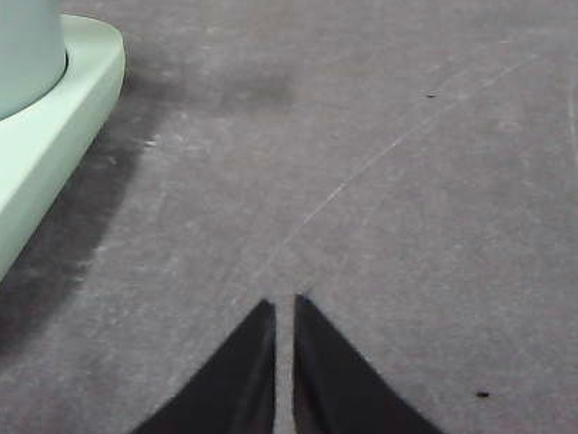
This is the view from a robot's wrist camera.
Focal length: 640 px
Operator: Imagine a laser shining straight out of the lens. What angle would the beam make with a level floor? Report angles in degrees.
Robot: about 39 degrees
